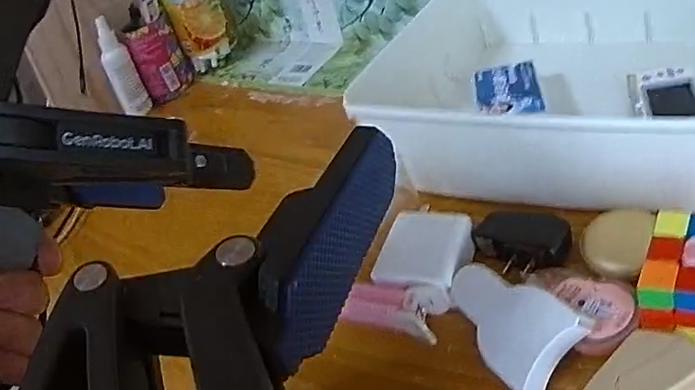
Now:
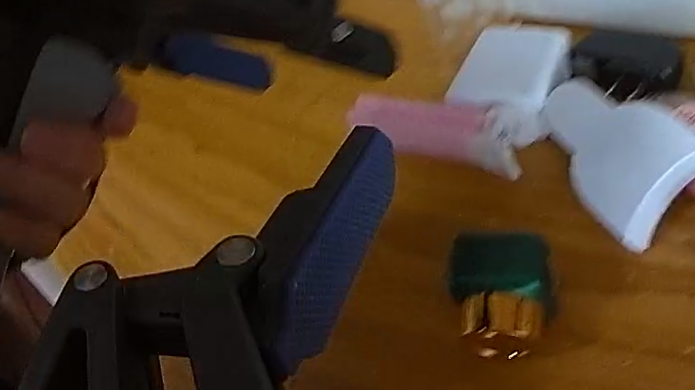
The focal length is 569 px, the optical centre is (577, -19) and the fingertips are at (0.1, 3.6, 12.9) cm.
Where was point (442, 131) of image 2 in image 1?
[370, 306]
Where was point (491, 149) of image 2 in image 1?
[412, 321]
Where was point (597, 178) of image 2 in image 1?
[496, 346]
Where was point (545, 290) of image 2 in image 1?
out of view
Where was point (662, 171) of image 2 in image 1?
[546, 342]
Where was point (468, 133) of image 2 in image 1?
[391, 309]
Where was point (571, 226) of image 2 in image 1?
[480, 383]
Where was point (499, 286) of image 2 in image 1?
out of view
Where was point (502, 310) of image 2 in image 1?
out of view
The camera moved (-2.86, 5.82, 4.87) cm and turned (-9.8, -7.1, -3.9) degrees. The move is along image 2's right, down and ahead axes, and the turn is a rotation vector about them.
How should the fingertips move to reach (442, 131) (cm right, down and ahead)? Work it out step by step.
In image 1: (370, 306)
Lens distortion: too large to triangulate
Estimated depth ≈ 27.0 cm
Right of the camera ≈ -6.7 cm
Down from the camera ≈ 7.5 cm
From the fingertips = (right, down, depth) - fingertips = (-6.7, 7.5, 27.0) - (0.1, 3.6, 12.9) = (-6.8, 3.9, 14.1) cm
Would closing now pinch that exact spot? no
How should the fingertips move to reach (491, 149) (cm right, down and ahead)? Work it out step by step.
In image 1: (412, 321)
Lens distortion: too large to triangulate
Estimated depth ≈ 25.9 cm
Right of the camera ≈ -4.1 cm
Down from the camera ≈ 8.0 cm
From the fingertips = (right, down, depth) - fingertips = (-4.1, 8.0, 25.9) - (0.1, 3.6, 12.9) = (-4.2, 4.4, 13.0) cm
Would closing now pinch that exact spot? no
